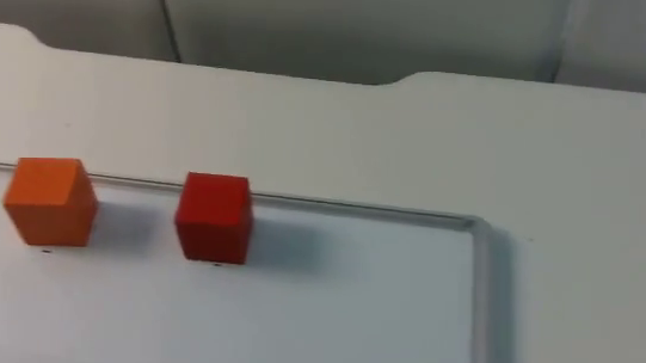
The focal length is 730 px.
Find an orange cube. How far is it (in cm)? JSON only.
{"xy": [51, 204], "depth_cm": 54.5}
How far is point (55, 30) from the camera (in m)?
0.815
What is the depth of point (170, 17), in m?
0.763
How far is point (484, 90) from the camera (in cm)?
68.6
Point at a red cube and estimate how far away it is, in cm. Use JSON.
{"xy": [213, 216], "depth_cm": 53.4}
